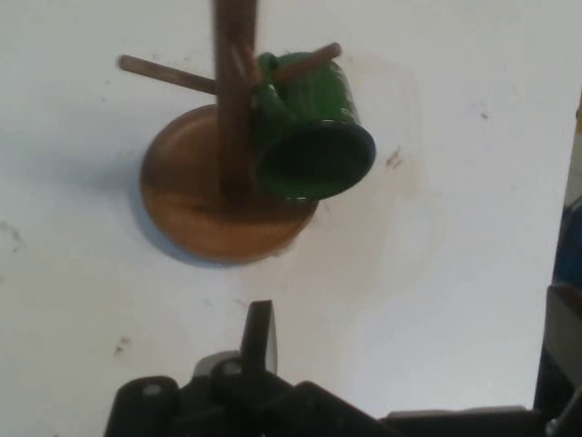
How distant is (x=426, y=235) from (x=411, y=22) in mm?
237

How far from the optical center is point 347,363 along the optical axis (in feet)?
1.543

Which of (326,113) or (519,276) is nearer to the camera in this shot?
(326,113)

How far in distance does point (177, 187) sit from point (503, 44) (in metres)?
0.360

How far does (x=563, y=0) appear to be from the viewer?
65.3 cm

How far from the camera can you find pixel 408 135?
0.563m

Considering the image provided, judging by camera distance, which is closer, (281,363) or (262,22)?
(281,363)

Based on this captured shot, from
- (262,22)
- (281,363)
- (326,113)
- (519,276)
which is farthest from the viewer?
(262,22)

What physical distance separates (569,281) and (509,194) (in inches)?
25.78

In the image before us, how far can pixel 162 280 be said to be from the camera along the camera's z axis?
0.487 m

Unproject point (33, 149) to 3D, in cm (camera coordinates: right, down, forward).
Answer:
(-21.8, -5.9, 52.8)

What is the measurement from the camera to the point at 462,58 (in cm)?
60.8

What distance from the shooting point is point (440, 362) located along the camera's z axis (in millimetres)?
476

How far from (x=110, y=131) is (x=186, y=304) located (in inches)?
6.81

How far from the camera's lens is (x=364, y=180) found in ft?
1.770

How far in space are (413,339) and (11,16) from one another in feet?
1.543

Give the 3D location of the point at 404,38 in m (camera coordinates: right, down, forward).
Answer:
(0.113, -0.181, 0.614)

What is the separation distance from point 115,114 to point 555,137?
1.323ft

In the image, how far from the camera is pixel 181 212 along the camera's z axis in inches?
19.58

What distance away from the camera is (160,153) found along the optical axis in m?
0.514

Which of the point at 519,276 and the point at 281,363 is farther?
the point at 519,276

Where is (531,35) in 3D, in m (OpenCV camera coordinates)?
(0.245, -0.187, 0.628)

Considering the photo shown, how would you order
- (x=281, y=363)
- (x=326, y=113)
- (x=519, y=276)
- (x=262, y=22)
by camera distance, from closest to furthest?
(x=326, y=113) < (x=281, y=363) < (x=519, y=276) < (x=262, y=22)
